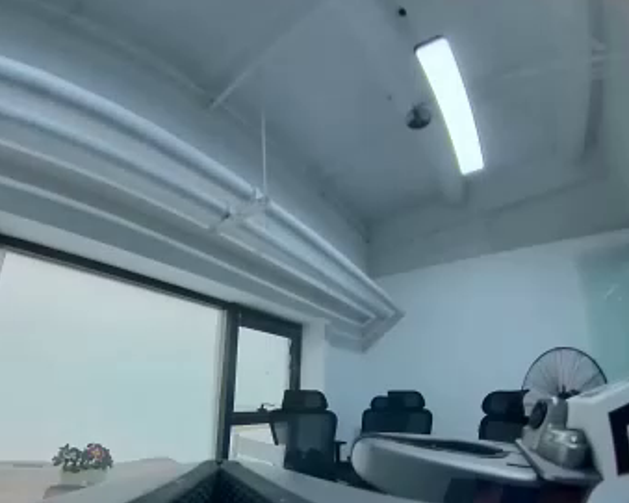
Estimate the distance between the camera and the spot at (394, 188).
around 3.30 m

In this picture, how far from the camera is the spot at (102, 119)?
around 0.77 m

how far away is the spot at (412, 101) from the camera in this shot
around 2.35 m

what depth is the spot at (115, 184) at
around 1.08 m

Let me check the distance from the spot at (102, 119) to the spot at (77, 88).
around 0.14 m

